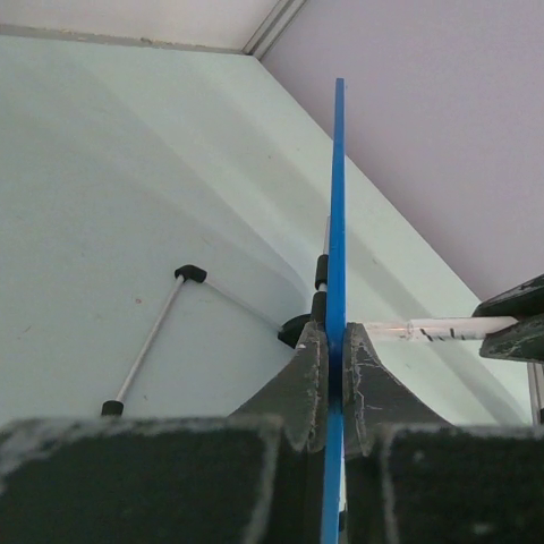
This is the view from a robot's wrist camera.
Operator: In this picture, how far from the camera is the blue strip @ (336, 314)? A rough figure will do. Spell it out.
Robot: fourteen centimetres
